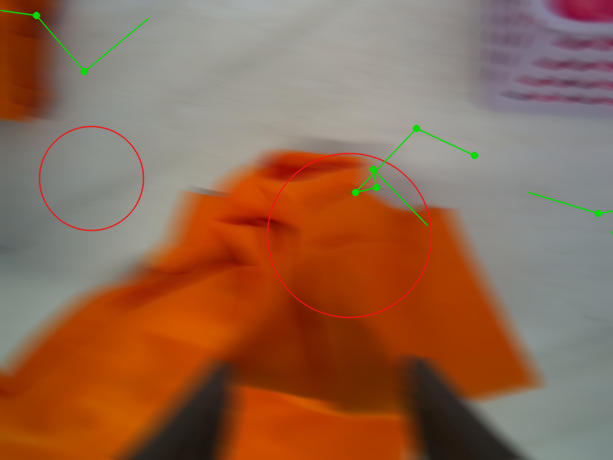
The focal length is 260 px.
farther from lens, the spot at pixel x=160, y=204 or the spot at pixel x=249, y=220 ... the spot at pixel x=160, y=204
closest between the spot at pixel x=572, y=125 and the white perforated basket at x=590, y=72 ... the white perforated basket at x=590, y=72
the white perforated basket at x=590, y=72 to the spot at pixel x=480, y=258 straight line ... 12.4 cm
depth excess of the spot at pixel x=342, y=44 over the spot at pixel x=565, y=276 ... 5.7 cm
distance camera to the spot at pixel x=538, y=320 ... 17.5 cm
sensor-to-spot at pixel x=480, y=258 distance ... 18.7 cm
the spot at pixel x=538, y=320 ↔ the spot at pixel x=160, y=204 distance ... 30.7 cm
